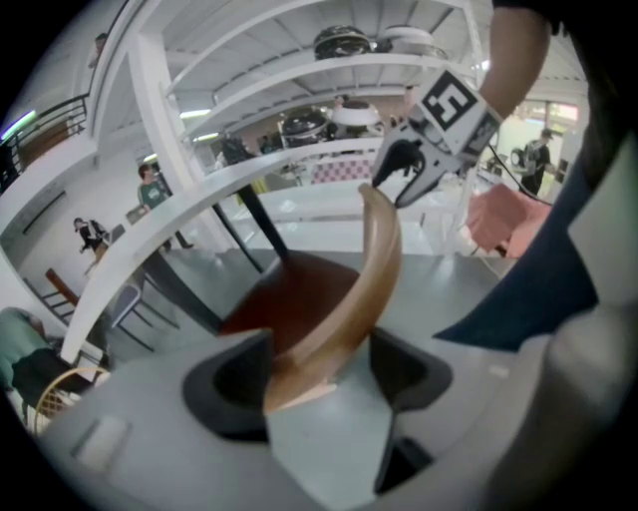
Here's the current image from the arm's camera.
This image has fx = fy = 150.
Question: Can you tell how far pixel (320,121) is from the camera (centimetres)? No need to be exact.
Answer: 71 cm

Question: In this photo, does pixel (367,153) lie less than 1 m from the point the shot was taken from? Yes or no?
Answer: no

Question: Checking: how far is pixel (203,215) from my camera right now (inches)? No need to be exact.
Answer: 44 in

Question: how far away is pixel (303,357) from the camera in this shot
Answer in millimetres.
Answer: 76 mm

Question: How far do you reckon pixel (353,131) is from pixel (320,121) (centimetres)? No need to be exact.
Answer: 22 cm

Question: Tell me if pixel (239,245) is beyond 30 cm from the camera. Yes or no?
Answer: yes

